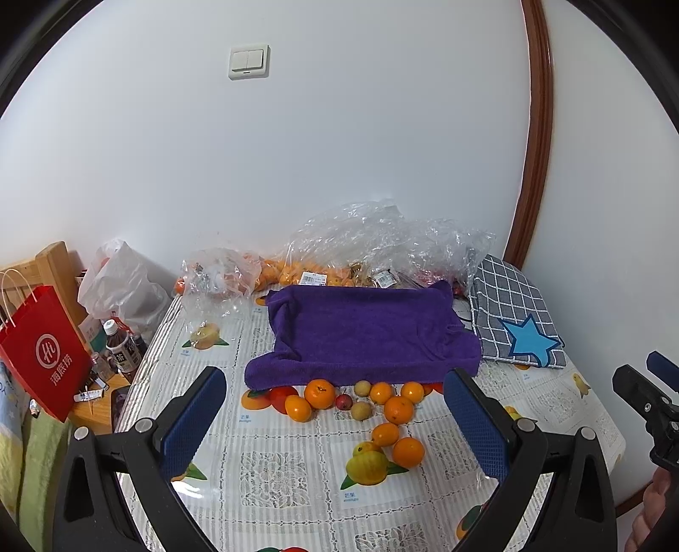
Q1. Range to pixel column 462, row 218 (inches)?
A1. 26.0 inches.

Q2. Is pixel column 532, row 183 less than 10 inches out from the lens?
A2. No.

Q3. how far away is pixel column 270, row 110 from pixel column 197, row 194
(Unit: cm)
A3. 26.0 centimeters.

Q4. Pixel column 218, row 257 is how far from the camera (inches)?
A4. 19.7 inches.

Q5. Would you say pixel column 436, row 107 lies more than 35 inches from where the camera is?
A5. No.

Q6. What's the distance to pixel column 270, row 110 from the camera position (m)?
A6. 0.456 meters.

